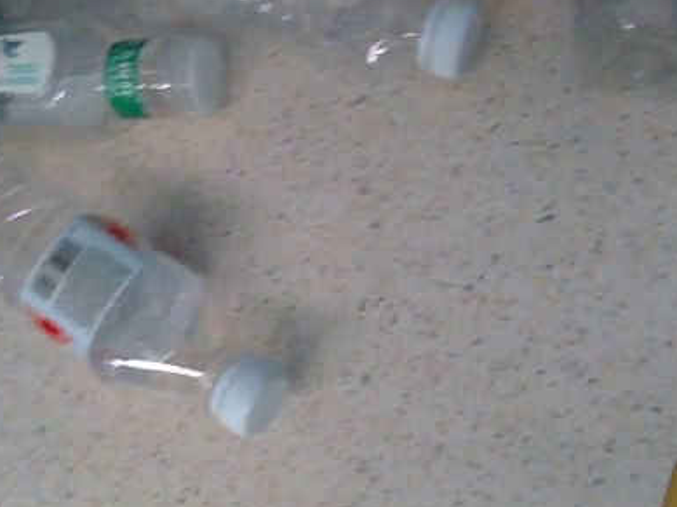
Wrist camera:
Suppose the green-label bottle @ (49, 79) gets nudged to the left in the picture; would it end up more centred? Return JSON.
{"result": "no"}
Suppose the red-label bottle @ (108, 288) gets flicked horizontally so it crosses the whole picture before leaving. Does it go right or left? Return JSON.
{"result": "right"}
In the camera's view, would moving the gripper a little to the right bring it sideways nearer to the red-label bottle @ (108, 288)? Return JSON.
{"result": "no"}
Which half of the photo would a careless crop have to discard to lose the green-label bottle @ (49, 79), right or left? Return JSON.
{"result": "left"}
